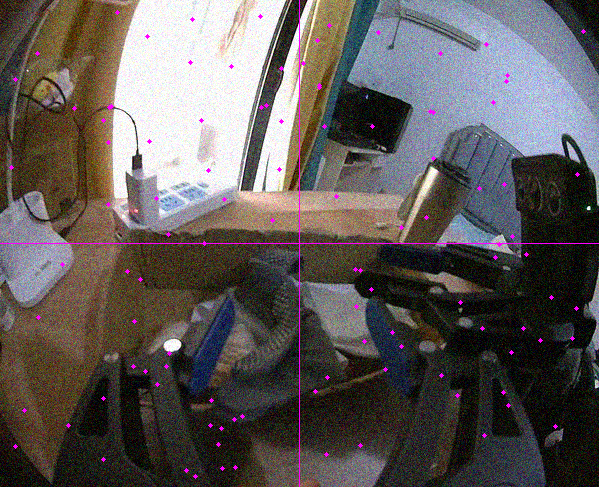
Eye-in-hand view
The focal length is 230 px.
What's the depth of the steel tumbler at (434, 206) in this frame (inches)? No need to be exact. 12 inches
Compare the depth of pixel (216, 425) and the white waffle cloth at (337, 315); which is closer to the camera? pixel (216, 425)
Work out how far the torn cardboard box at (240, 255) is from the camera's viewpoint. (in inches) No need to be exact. 7 inches
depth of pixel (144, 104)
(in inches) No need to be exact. 38 inches
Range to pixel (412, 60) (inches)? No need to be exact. 53 inches
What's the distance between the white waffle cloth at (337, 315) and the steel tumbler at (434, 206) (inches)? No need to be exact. 10 inches
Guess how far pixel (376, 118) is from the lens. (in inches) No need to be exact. 60 inches
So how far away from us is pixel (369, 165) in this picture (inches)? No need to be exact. 59 inches
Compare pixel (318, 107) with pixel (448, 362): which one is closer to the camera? pixel (448, 362)
